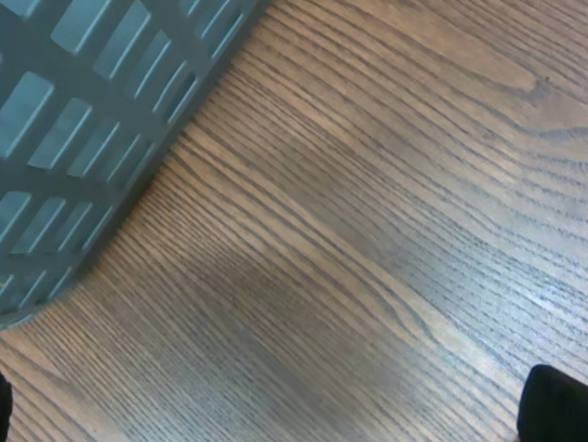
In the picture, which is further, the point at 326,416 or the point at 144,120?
the point at 326,416

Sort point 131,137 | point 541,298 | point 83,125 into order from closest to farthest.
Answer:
1. point 83,125
2. point 131,137
3. point 541,298

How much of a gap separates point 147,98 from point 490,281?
18.4 centimetres

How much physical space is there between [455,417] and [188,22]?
0.218 meters

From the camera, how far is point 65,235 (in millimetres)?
216

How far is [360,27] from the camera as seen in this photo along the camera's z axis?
265mm

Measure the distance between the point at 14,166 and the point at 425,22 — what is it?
216mm

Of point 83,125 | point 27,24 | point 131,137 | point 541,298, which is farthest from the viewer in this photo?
point 541,298

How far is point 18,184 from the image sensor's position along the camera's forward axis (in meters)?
0.148

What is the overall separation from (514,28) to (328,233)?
0.142m

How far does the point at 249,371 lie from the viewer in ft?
0.841

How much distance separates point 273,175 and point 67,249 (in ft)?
0.368

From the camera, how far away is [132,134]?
0.198m

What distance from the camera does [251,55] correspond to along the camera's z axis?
27.2 cm

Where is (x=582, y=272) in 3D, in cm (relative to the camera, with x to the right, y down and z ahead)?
(13.8, 2.5, 24.0)

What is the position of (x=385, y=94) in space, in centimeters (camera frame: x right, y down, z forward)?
(4.8, -6.7, 26.0)

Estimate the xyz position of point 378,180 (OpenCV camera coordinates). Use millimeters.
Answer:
(44, -21, 257)

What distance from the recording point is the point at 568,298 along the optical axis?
0.788ft

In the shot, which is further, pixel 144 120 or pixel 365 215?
pixel 365 215

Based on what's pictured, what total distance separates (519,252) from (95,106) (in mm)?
205

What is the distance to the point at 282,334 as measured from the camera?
0.256 metres

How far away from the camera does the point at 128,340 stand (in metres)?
0.266

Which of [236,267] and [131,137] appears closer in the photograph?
[131,137]
